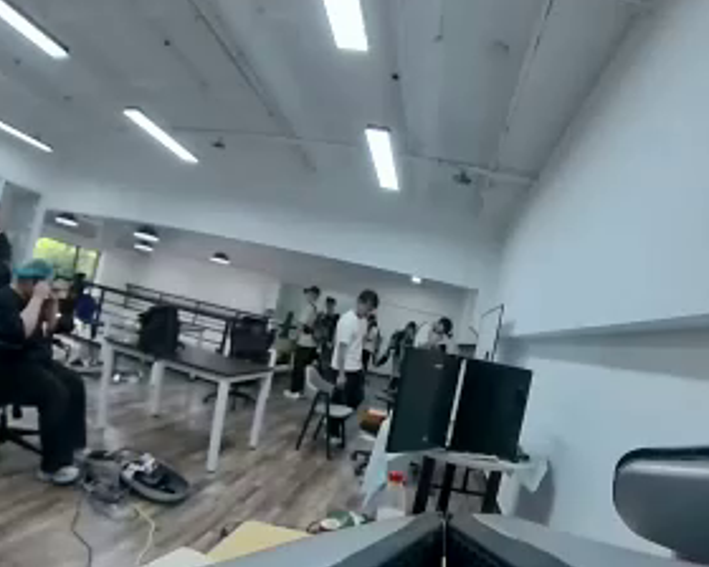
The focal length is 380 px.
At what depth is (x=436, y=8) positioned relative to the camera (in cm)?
222.1

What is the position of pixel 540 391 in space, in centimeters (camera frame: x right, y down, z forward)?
(125.9, 73.5, 233.5)

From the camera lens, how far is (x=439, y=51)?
2595 mm

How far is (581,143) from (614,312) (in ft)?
4.801

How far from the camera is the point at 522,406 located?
168.9cm

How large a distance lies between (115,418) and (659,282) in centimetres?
402.1

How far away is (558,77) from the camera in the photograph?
86.53 inches

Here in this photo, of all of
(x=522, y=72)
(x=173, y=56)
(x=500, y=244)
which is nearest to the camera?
(x=522, y=72)

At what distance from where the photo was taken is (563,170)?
2499 mm

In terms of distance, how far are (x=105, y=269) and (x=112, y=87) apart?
2859 millimetres

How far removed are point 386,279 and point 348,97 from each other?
2462 millimetres

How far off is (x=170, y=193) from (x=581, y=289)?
5.784m

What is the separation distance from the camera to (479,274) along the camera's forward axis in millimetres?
4864

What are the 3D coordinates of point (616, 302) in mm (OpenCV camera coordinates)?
(1006, 57, 1257)

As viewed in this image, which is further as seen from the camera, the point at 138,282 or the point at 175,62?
the point at 138,282

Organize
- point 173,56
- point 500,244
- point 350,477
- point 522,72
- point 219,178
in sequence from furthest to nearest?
point 219,178, point 500,244, point 173,56, point 350,477, point 522,72

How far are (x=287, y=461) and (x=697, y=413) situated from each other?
302.9 centimetres

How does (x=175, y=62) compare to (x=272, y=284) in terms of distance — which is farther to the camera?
(x=272, y=284)

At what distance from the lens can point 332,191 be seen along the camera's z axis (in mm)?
5445

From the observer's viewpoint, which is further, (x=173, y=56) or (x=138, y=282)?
(x=138, y=282)

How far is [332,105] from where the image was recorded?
392.2cm

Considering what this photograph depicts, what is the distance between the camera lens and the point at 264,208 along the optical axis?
556.2 centimetres

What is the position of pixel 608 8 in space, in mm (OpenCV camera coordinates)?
(1270, -1542, 1555)
